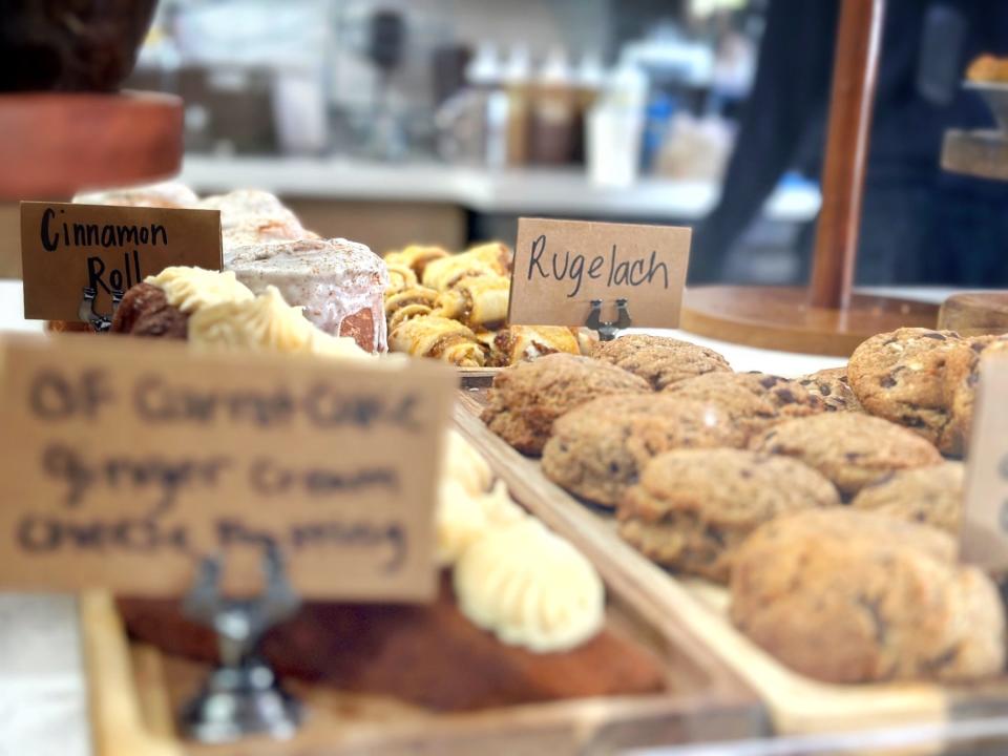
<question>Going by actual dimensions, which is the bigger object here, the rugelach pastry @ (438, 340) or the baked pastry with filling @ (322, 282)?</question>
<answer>baked pastry with filling</answer>
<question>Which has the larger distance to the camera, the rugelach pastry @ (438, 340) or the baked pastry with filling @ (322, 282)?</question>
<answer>rugelach pastry</answer>
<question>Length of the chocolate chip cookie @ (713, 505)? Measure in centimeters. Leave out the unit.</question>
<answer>7.8</answer>
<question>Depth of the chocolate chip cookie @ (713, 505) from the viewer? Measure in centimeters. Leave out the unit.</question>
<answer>64.7</answer>
